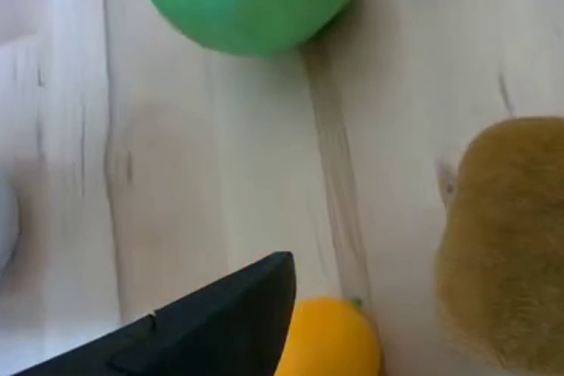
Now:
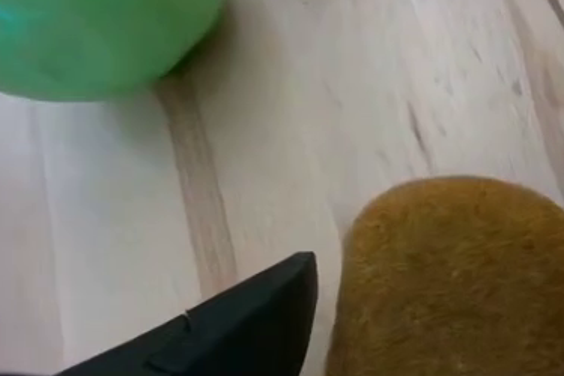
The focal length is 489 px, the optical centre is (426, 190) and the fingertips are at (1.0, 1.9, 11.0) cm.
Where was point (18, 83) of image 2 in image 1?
[219, 41]
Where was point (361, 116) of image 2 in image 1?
[460, 78]
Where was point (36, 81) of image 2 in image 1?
[232, 41]
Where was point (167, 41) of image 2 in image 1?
[317, 13]
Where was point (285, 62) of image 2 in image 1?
[401, 32]
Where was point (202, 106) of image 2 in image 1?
[334, 65]
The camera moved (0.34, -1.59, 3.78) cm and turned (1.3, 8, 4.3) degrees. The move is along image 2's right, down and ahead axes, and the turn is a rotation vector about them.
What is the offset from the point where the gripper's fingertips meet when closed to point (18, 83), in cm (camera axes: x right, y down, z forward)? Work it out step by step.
In image 1: (219, 41)
Lens distortion: small
Without the rotation = (219, 41) rotated by (-1.3, -8, -4.3) degrees = (123, 62)
Shift in x = 123 - 18 = 105 px
Pixels from centre = 123 - 426 = -303 px
Depth = (focal length · move right - pixels from centre · move ahead) / shift = (489 · 0.34 - (-303) · 3.78) / 105 = (166.26 - (-1145.34)) / 105 = 1311.6 / 105 = 12.5 cm
Right of the camera ≈ -10.6 cm
Down from the camera ≈ -2.8 cm
From the fingertips = (right, down, depth) - fingertips = (-10.6, -2.8, 12.5) - (1.0, 1.9, 11.0) = (-11.6, -4.7, 1.5) cm
If I closed now, would that point be between the fingertips? no
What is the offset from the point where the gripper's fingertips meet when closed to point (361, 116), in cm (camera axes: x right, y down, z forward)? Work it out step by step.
In image 1: (460, 78)
Lens distortion: small
Without the rotation = (460, 78) rotated by (-1.3, -8, -4.3) degrees = (384, 90)
Shift in y = 90 - 116 = -26 px
Pixels from centre = 90 - 190 = -100 px
Depth = (focal length · move down - pixels from centre · move ahead) / shift = (489 · (-1.59) - (-100) · 3.78) / (-26) = (-777.51 - (-378)) / (-26) = -399.51 / (-26) = 15.4 cm
Right of the camera = (x - centre x) · depth / focal length = (361 - 426) · 15.4 / 489 = -2.0 cm
Down from the camera = (y - centre y) · depth / focal length = (116 - 190) · 15.4 / 489 = -2.3 cm
From the fingertips = (right, down, depth) - fingertips = (-2.0, -2.3, 15.4) - (1.0, 1.9, 11.0) = (-3.0, -4.2, 4.4) cm
If I closed now, would that point be between the fingertips? no
